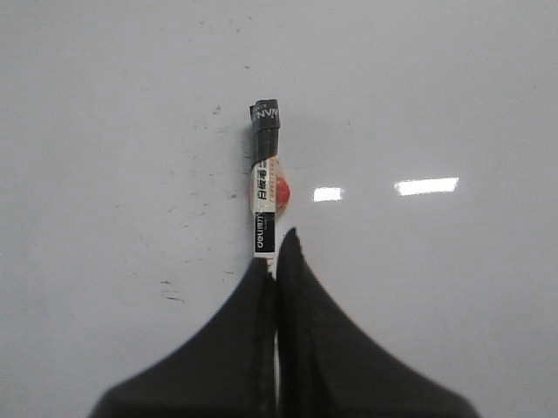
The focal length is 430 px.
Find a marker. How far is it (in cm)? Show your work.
Pixel: (264, 112)
Endpoints: (251, 182), (275, 182)
Span in the image = 275 − 251 = 24 px
Real span ≈ 1.7 cm
Depth = focal length × real span ÷ span in the image = 430 × 1.7 ÷ 24 = 30.5 cm
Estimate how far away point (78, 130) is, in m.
0.35
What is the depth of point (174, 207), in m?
0.33
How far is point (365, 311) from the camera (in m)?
0.32
